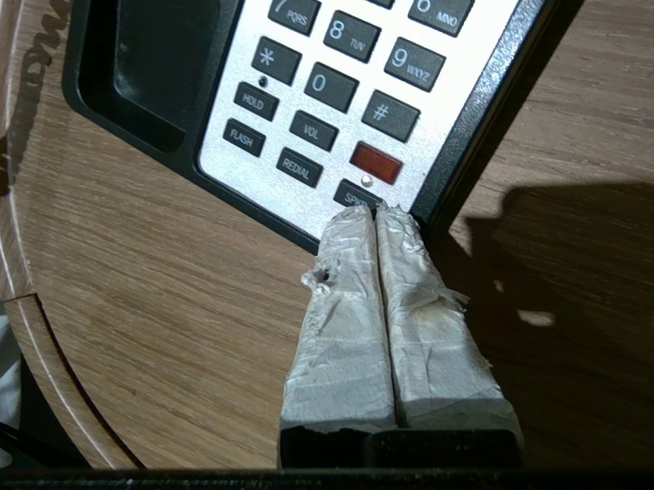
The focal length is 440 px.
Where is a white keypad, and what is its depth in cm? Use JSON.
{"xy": [333, 88], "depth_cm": 12.6}
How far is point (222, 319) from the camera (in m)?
0.189
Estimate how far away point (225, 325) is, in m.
0.189
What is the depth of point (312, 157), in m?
0.133
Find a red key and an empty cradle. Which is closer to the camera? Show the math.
Red key: pixel (376, 162), depth ~ 12.6 cm
Empty cradle: pixel (149, 69), depth ~ 16.0 cm
Compare the depths: 12.6 < 16.0
Answer: red key
